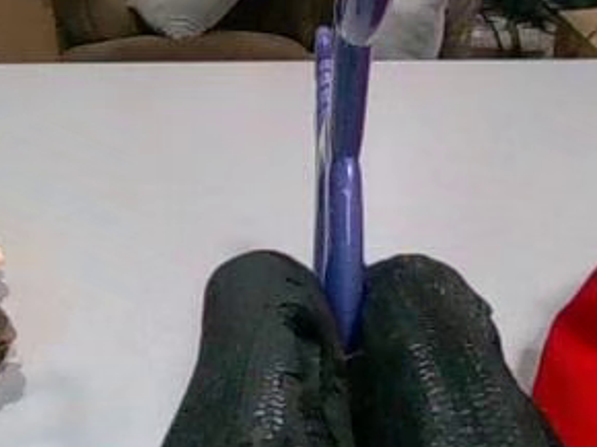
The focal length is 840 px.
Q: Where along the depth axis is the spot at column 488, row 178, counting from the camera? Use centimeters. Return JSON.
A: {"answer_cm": 48.6}
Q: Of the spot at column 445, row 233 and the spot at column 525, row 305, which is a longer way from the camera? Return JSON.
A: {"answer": "spot at column 445, row 233"}
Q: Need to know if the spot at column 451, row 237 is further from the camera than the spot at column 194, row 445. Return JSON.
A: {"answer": true}
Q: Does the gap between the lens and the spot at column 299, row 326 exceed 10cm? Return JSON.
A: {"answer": false}
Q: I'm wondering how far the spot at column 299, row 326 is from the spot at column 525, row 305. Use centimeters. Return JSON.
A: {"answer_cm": 29.7}
